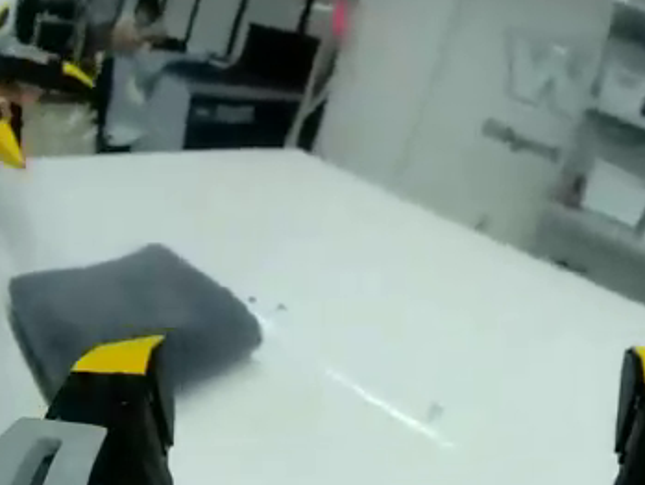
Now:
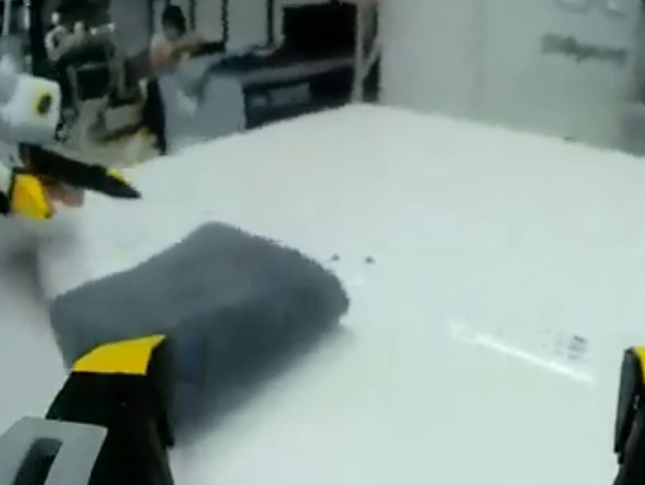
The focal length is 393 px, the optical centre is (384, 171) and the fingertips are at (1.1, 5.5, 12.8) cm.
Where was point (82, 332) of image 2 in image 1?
[48, 321]
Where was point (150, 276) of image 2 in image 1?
[104, 282]
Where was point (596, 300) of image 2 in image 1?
[481, 386]
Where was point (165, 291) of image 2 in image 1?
[119, 299]
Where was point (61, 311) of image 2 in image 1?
[26, 296]
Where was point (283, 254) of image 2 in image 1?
[216, 289]
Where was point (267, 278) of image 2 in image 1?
[201, 308]
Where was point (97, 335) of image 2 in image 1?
[60, 327]
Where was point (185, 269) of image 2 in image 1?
[134, 283]
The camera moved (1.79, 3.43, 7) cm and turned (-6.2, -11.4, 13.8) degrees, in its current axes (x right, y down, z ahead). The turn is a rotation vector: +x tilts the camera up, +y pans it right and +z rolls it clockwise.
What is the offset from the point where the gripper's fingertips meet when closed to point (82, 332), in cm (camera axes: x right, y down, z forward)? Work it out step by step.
Match in image 1: (48, 321)
Lens distortion: too large to triangulate
Estimated depth: about 18.7 cm
Right of the camera: about -20.1 cm
Down from the camera: about 10.7 cm
Offset = (right, down, depth) - fingertips = (-20.1, 10.7, 18.7) - (1.1, 5.5, 12.8) = (-21.2, 5.2, 5.9) cm
Between the fingers? no
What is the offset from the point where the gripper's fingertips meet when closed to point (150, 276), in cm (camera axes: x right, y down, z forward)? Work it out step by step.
Match in image 1: (104, 282)
Lens distortion: too large to triangulate
Estimated depth: about 25.7 cm
Right of the camera: about -18.1 cm
Down from the camera: about 8.1 cm
Offset = (right, down, depth) - fingertips = (-18.1, 8.1, 25.7) - (1.1, 5.5, 12.8) = (-19.2, 2.6, 12.9) cm
Between the fingers? no
